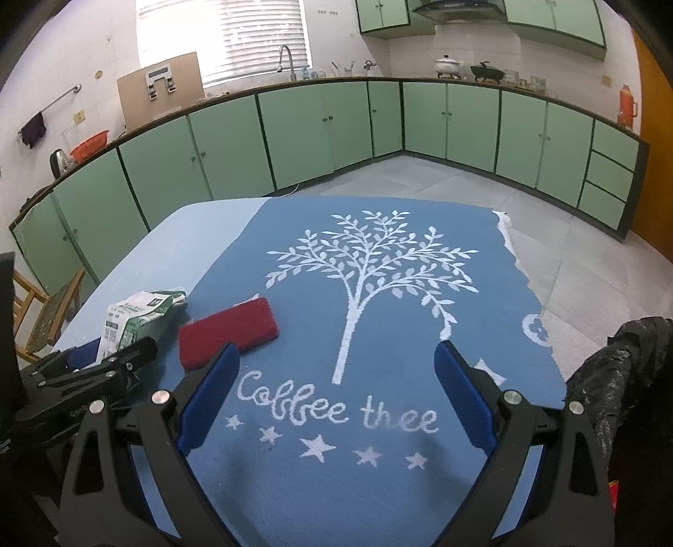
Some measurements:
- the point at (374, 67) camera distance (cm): 202.0
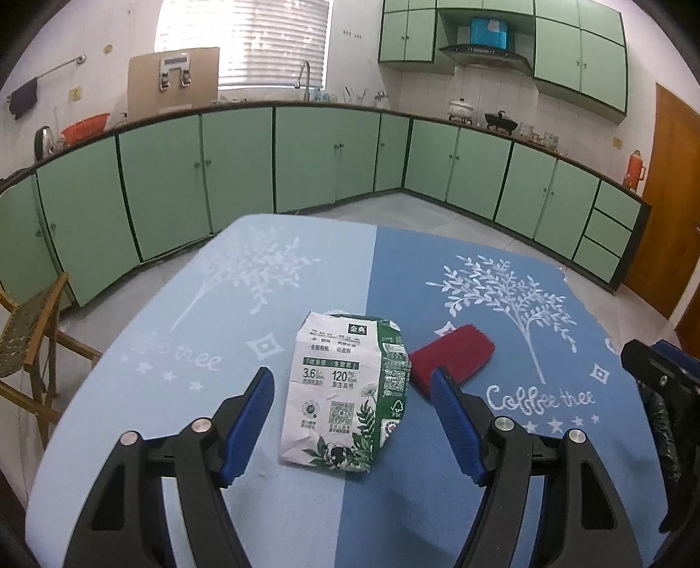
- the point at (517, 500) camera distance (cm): 3.8
